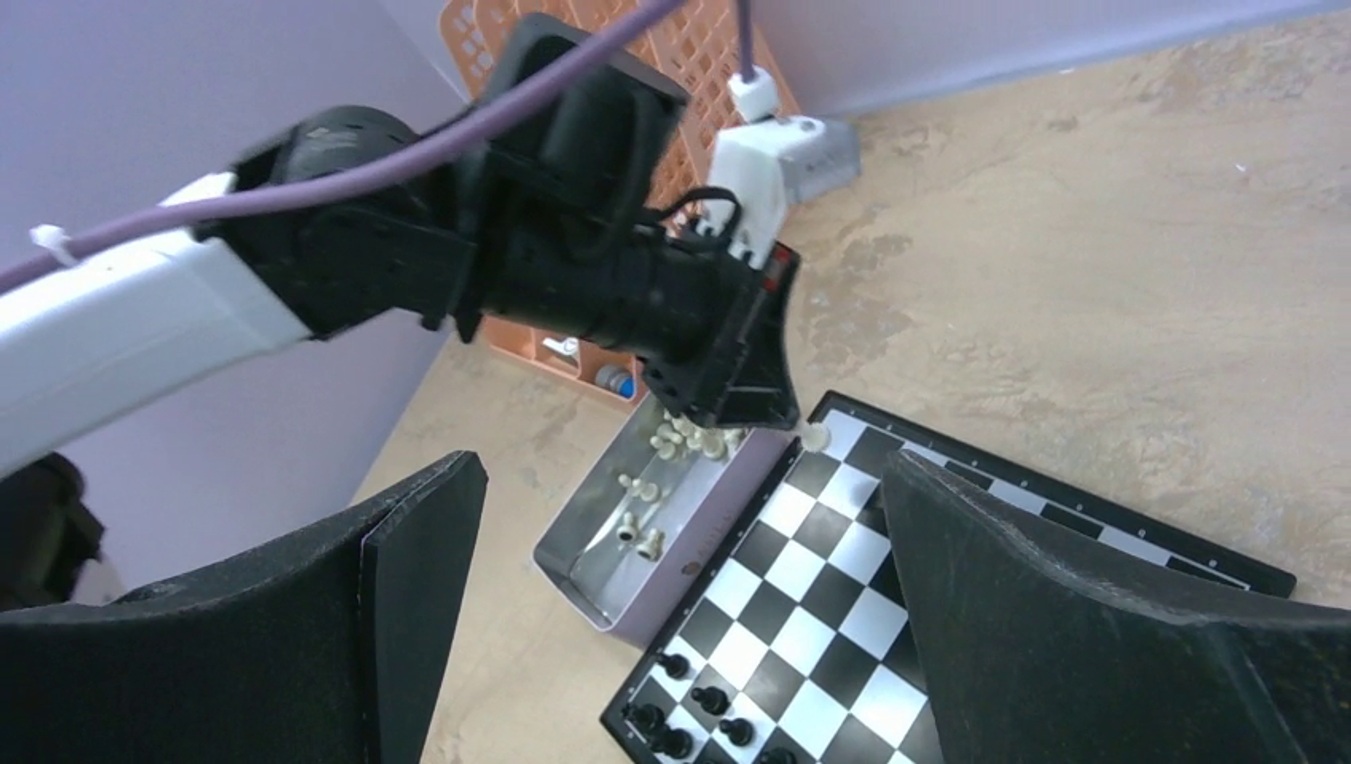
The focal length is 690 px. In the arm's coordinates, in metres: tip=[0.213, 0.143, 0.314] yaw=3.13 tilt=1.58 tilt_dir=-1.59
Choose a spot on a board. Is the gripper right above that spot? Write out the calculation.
Board: at (786, 629)
Going straight down, the gripper lands at: (1000, 746)
Offset right in the image ~ -0.105 m
Offset up in the image ~ 0.077 m
Image right, in the arm's axes = (cos(yaw), sin(yaw)) = (cos(3.13), sin(3.13)) = (-1.000, 0.012)
Image up, in the arm's axes = (-sin(yaw), cos(yaw)) = (-0.012, -1.000)
Move = offset right * image right + offset up * image up = -0.105 * (-1.000, 0.012) + 0.077 * (-0.012, -1.000) = (0.104, -0.078) m
Goal = tip + move = (0.213, 0.143) + (0.104, -0.078) = (0.317, 0.065) m
Distance to move = sqrt(0.104**2 + (-0.078)**2) = 0.130 m
Lined up (within 0.02 m)? 0.130 >= 0.02, so no
